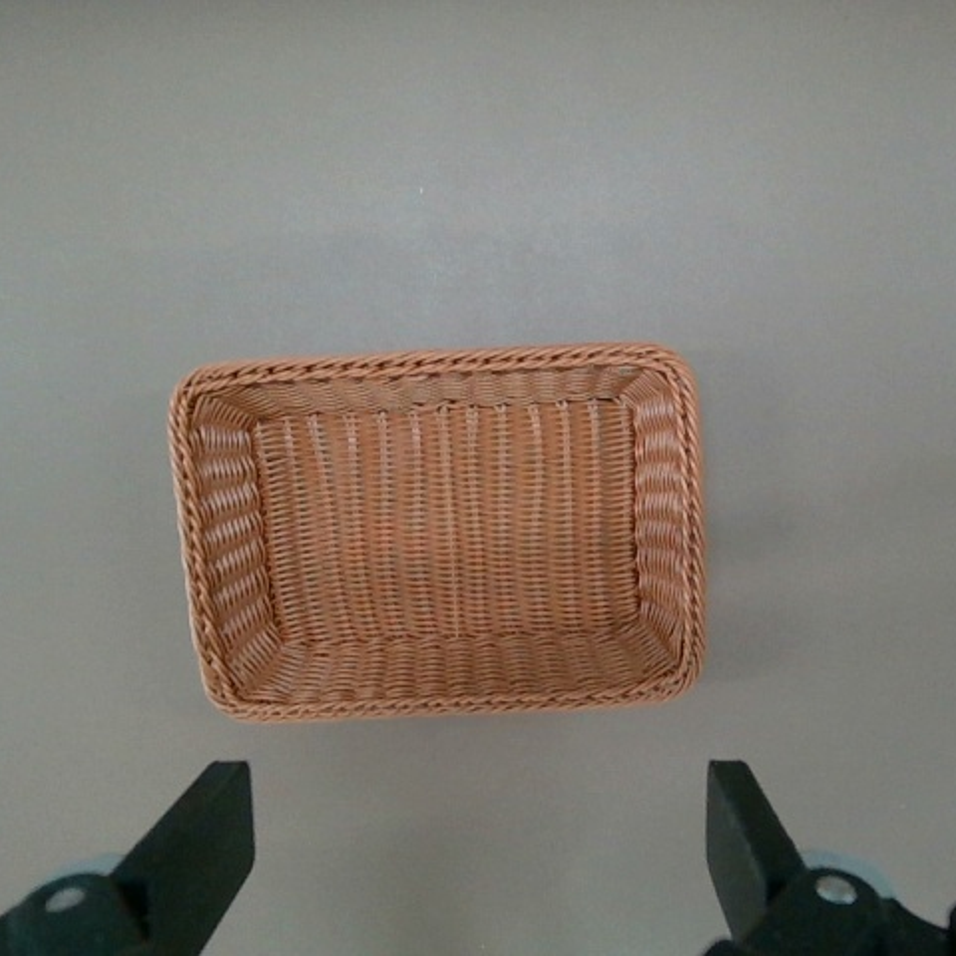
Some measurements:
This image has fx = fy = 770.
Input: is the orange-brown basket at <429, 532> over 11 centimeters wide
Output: Yes
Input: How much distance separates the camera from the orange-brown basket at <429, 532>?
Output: About 56.3 centimeters
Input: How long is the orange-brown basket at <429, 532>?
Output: About 33.8 centimeters
